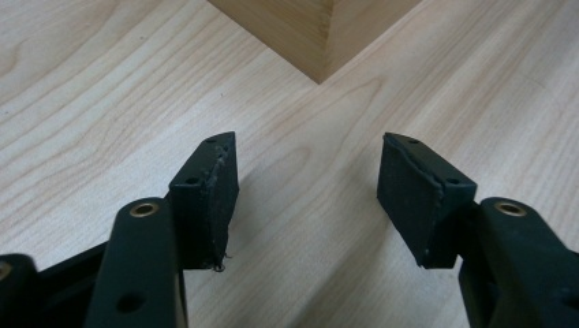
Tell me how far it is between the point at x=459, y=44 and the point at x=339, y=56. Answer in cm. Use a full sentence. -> Taking depth into account, the point at x=459, y=44 and the point at x=339, y=56 are 6.7 cm apart.
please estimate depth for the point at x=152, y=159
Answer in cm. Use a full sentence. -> Measured from the camera, the point at x=152, y=159 is 11.2 cm away.
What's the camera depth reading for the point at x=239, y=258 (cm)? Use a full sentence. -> The point at x=239, y=258 is at a depth of 9.9 cm.
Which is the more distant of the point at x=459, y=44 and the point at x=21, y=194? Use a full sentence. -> Of the point at x=459, y=44 and the point at x=21, y=194, the one farther from the camera is the point at x=459, y=44.
